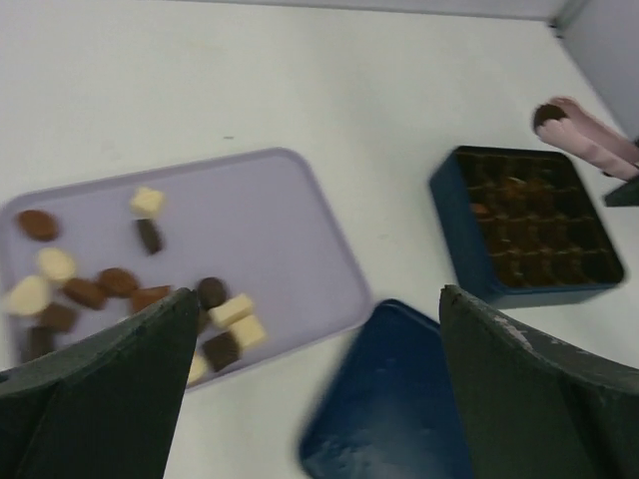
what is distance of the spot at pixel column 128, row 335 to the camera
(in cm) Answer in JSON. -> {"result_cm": 9.9}
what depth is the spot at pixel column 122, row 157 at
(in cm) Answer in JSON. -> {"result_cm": 44.3}
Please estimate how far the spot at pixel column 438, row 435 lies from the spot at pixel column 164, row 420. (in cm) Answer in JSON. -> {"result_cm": 34.2}
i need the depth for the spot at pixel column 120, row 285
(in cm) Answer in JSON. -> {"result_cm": 36.8}
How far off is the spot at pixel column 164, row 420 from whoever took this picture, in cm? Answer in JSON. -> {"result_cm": 11.3}
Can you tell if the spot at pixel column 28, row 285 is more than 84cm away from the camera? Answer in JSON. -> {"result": false}
